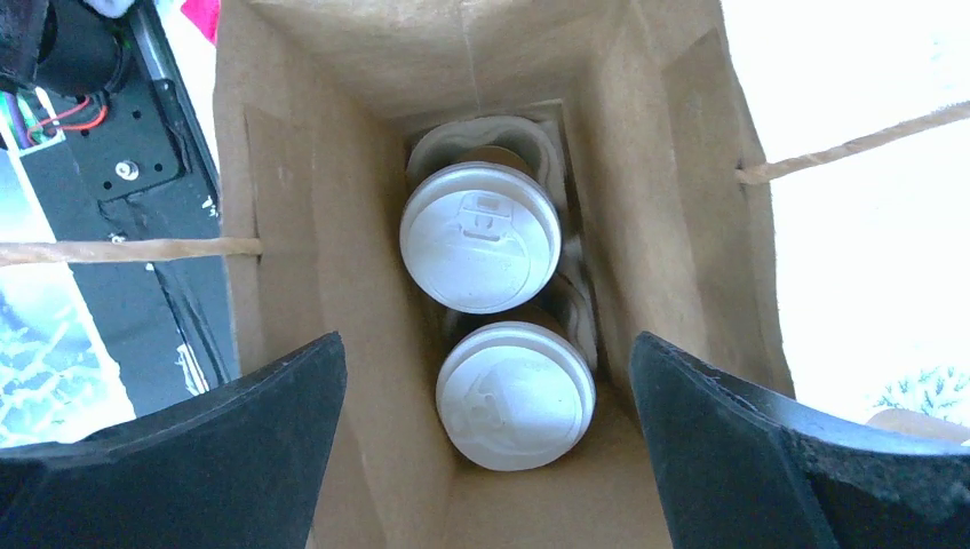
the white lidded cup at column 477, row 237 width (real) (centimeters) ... 8
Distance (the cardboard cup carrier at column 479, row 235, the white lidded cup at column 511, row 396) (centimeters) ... 9
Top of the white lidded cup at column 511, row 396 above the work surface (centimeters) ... 13
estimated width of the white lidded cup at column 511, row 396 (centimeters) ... 8
